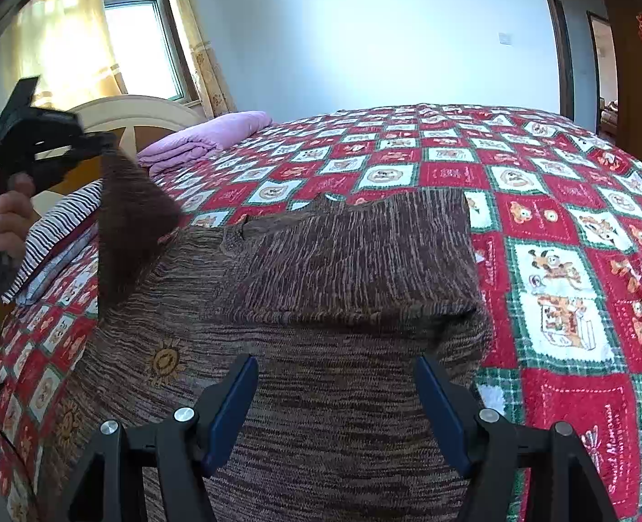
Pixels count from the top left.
Can you see whether the spot at pixel [478, 101] or the spot at pixel [227, 201] is farther from the camera?
Answer: the spot at pixel [478, 101]
What's the spatial distance between the spot at pixel [238, 164] and the spot at pixel [478, 101]?
Answer: 179.3 centimetres
What's the range from the camera to the spot at pixel [522, 328]?
Answer: 14.5 centimetres
If I'm looking through this camera, how far away is the spot at pixel [457, 417]?
Answer: 6.5 centimetres
Determine the additional camera distance of the spot at pixel [431, 98] over the spot at pixel [238, 164].
Answer: 91.3 centimetres
Looking at this photo, what's the depth of the spot at pixel [513, 339]?
Answer: 14.1 centimetres
